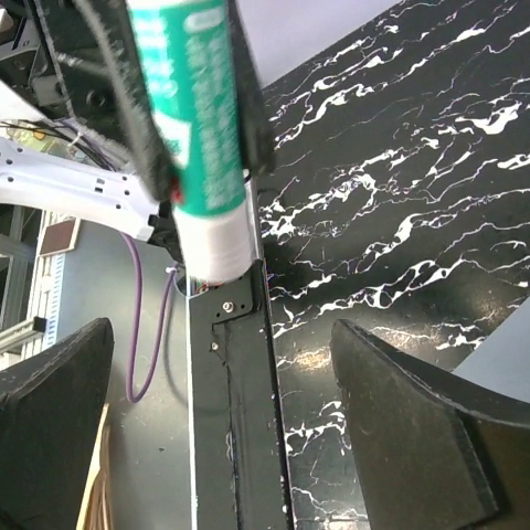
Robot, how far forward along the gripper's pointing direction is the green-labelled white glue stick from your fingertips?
Roughly 7 mm
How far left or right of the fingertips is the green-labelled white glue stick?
Left: 7 mm
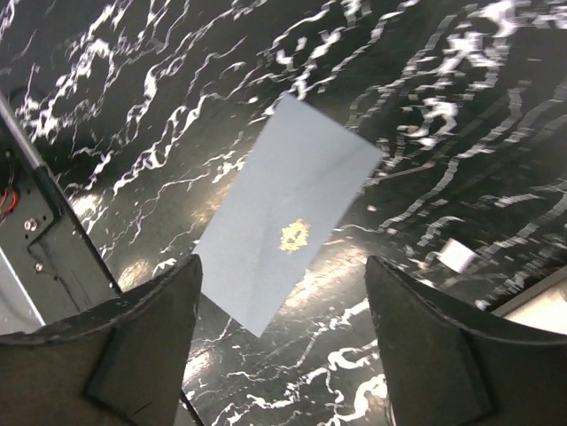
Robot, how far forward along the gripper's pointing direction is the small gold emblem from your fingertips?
Roughly 121 mm
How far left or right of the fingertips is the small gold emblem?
Right: 10 mm
